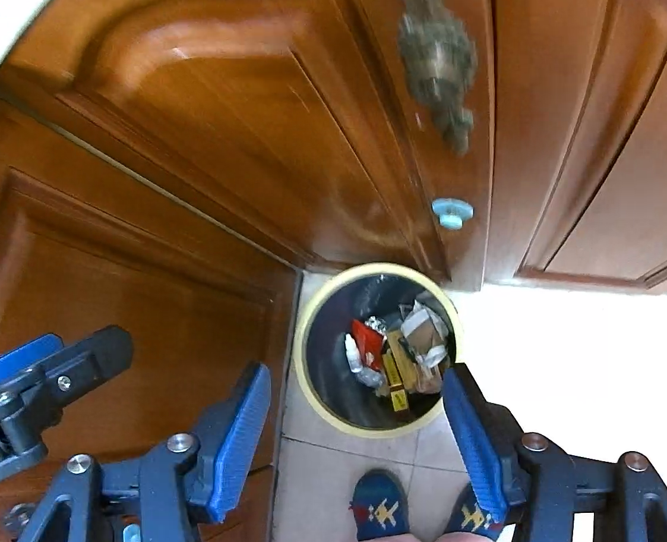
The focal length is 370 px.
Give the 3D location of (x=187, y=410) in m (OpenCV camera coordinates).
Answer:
(-0.221, 0.206, 0.498)

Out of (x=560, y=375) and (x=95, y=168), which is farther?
(x=560, y=375)

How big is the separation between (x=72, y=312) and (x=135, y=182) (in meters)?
0.158

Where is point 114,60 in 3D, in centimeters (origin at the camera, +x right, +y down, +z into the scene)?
(-15.8, -15.0, 19.9)

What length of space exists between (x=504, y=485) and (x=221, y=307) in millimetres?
559

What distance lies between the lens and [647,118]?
0.168 m

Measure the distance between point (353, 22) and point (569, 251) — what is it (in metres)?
0.473

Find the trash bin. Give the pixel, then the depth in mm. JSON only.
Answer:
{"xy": [312, 350], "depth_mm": 584}

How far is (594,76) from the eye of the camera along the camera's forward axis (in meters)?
0.155

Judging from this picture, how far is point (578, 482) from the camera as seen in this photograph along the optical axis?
61mm

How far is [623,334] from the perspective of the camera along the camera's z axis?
2.029 ft

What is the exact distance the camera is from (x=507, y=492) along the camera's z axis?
63 mm

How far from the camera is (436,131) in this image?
252 mm

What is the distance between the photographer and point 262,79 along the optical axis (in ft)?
0.740

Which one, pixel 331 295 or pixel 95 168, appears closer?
pixel 95 168

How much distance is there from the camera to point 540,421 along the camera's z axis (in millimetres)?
647

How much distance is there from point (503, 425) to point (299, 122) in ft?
0.852

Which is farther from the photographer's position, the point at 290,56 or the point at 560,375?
the point at 560,375
